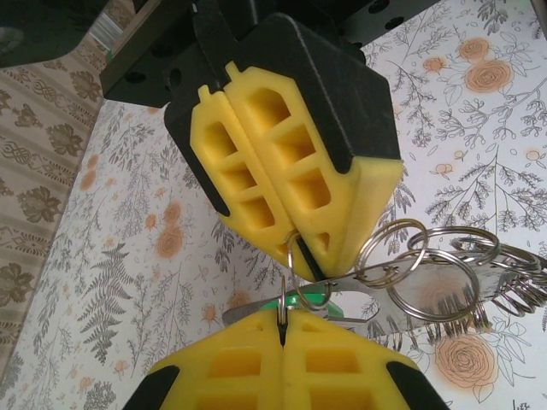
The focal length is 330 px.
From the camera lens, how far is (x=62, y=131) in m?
0.65

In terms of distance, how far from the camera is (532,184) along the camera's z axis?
0.27 meters

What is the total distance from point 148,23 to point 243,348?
0.09 meters

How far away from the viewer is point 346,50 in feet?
0.35

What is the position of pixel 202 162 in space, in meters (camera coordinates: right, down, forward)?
(-0.022, -0.013, 0.100)

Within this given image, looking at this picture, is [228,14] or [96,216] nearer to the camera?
[228,14]

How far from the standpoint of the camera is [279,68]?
79 mm

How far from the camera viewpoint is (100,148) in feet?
2.01

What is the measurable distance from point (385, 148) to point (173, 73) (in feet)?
0.22

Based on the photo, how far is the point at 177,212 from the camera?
0.45 meters

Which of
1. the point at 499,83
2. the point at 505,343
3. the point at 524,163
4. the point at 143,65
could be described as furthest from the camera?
the point at 499,83

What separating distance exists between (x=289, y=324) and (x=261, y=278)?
0.27 m

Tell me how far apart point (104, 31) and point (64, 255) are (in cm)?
52.3

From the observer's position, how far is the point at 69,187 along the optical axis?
63.7 cm

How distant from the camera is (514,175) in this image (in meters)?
0.28

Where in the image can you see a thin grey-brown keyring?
(289, 265)

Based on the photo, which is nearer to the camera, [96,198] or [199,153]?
[199,153]

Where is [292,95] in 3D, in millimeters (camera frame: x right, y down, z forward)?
(4, -26, 79)
